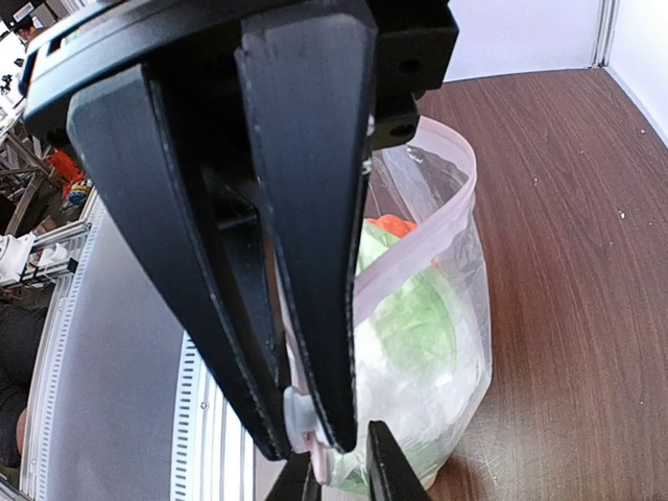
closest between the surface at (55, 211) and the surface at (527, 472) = surface at (527, 472)
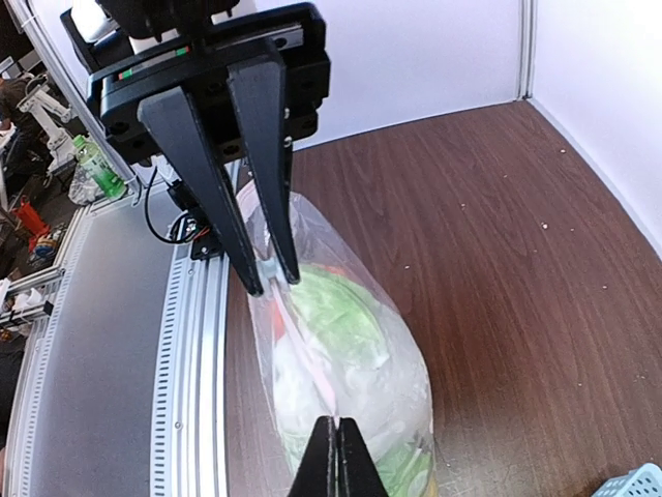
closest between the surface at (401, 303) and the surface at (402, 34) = surface at (401, 303)
